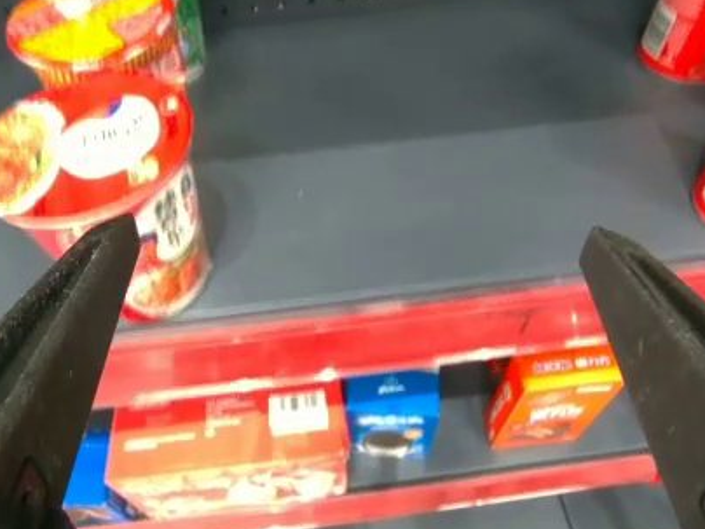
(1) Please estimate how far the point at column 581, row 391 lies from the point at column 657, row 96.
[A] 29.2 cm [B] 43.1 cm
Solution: [A]
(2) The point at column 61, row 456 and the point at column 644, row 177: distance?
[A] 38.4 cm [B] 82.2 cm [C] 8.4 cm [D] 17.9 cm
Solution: [A]
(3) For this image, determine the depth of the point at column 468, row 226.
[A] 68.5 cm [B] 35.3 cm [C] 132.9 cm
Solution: [B]
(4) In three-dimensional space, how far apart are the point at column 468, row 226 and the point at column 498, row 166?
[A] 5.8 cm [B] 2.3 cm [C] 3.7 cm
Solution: [A]
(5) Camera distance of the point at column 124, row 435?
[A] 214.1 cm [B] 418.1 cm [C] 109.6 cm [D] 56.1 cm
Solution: [D]
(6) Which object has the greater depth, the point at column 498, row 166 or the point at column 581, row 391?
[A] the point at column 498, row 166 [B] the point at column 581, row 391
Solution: [B]
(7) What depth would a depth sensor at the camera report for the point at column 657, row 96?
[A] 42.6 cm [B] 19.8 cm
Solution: [A]
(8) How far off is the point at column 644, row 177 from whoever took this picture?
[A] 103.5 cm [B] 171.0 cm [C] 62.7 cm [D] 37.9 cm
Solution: [D]
